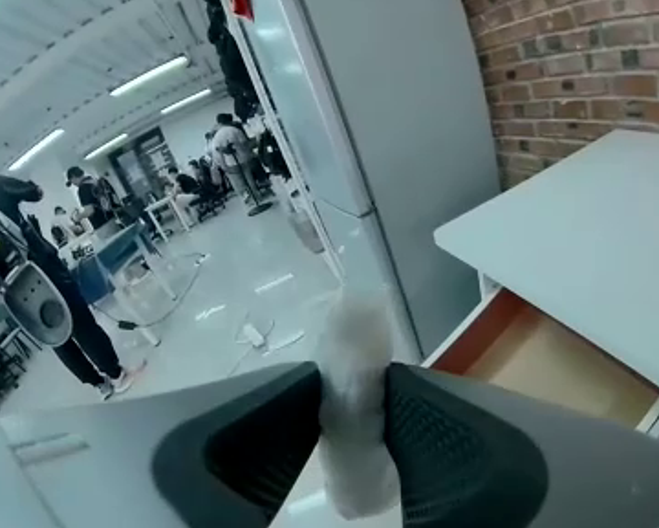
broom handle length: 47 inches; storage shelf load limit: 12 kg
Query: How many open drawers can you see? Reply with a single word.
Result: One
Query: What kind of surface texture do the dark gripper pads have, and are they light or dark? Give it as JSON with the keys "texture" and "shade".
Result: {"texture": "bumpy", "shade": "dark"}
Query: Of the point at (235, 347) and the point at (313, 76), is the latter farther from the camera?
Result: no
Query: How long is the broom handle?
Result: The broom handle is 47 inches long.
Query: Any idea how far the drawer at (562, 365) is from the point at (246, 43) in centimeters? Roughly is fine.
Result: 134
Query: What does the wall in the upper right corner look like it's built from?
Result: It looks like it's built from bricks.
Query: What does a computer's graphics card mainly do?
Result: Renders images for the display
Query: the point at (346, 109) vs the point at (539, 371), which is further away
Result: point at (346, 109)
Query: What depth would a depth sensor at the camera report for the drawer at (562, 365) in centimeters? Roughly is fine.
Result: 35
